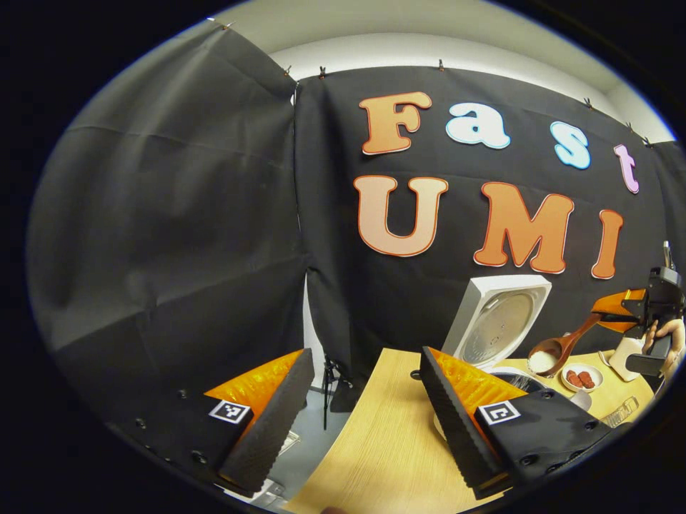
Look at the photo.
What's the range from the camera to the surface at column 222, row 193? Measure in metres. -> 0.545 metres
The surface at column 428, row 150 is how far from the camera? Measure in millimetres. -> 664 millimetres
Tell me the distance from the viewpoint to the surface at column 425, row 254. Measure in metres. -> 0.741 metres
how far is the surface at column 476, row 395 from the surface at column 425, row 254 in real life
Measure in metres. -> 0.706 metres
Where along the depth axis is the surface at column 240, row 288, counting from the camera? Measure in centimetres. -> 60.0 centimetres
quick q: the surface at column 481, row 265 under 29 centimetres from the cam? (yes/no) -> no
